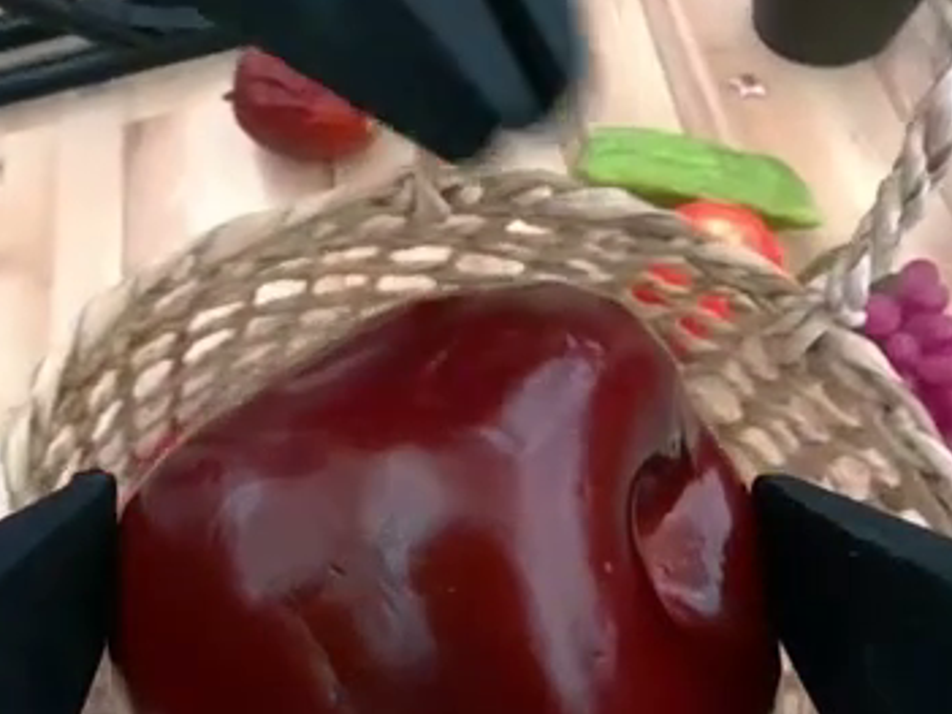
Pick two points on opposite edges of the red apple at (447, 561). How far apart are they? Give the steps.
Actual size: about 6.9 cm
Opposite edges: (120, 561), (758, 561)
Apparent size = 758 - 120 = 638 px
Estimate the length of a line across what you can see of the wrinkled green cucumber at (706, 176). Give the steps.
Actual size: about 12.1 cm
Opposite edges: (581, 151), (812, 198)
Apparent size = sqrt((812 - 581)^2 + (198 - 151)^2) = 236 px
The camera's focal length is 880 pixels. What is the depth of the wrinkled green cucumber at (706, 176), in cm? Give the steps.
Distance = focal length * actual size / apparent size = 880 * 12.1 / 236 = 45.1 cm
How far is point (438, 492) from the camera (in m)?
0.08
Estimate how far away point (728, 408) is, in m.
0.32
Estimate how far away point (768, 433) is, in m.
0.31
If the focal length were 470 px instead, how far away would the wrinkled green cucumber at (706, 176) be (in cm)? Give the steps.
Distance = focal length * actual size / apparent size = 470 * 12.1 / 236 = 24.1 cm
